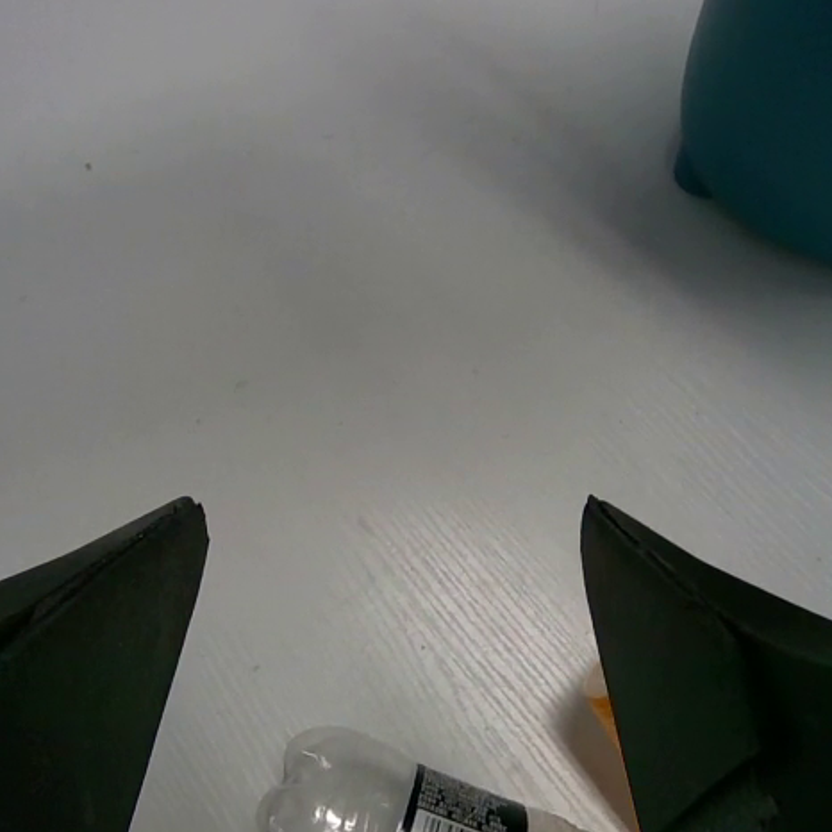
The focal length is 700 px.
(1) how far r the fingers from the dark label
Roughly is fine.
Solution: 13 centimetres
